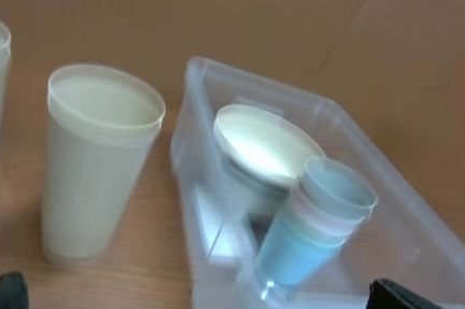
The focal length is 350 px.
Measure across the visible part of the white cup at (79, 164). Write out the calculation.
True size ≈ 7.3 cm
Edges: (47, 163), (140, 168)
Size in the image = √((140 - 47)² + (168 - 163)²) = 93 px
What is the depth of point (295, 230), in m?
0.35
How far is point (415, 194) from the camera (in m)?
0.43
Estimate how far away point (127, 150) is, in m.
0.25
